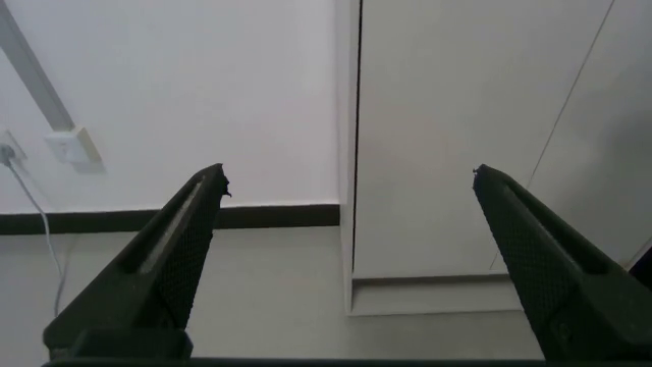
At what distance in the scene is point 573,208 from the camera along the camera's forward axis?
46.8 centimetres

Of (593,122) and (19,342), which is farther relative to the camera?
(19,342)

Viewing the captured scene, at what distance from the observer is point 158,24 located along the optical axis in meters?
0.549

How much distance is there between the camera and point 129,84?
0.604 metres

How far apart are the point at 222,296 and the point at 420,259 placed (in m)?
0.408

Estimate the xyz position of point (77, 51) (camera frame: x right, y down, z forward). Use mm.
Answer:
(-424, -236, 571)

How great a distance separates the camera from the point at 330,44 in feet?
1.847

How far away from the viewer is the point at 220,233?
790 millimetres

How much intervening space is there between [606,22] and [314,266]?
1.969ft

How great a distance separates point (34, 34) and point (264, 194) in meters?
0.488

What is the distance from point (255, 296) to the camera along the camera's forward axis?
68.0 cm

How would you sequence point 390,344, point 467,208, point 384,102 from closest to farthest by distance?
point 384,102, point 467,208, point 390,344

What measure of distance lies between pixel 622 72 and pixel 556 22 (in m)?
0.105

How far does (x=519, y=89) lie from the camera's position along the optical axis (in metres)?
0.355

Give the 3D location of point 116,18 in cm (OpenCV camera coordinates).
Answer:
(-33.9, -27.8, 54.2)

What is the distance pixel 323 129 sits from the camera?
0.663 metres

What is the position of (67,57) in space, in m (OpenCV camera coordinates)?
(-0.446, -0.228, 0.576)

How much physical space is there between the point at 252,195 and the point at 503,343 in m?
0.582

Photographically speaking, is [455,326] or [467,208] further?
[455,326]

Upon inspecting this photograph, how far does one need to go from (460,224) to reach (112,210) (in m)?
0.751

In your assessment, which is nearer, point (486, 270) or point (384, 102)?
point (384, 102)

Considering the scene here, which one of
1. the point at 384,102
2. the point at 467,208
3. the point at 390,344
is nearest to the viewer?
the point at 384,102

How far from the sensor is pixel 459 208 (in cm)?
46.0
